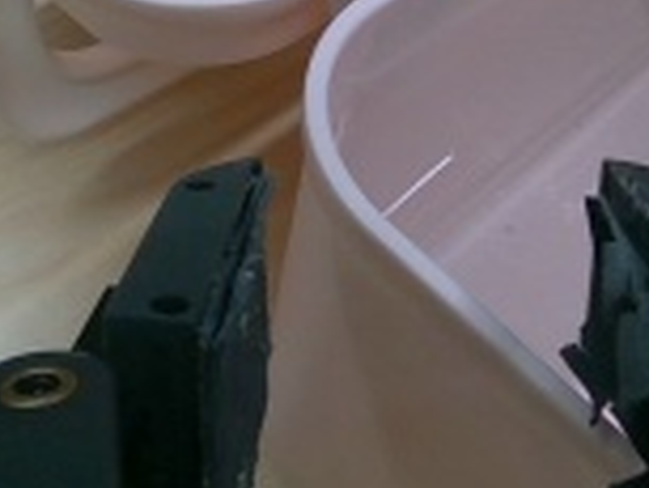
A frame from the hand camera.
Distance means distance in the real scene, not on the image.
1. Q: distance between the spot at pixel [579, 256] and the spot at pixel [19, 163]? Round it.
16 cm.
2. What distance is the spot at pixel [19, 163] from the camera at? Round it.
25 cm.
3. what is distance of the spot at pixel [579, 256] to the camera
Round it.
26 cm.
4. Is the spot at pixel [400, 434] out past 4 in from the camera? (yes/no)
Yes.
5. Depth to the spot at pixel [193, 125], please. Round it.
26 cm.
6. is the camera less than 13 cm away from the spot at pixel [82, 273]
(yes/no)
No.
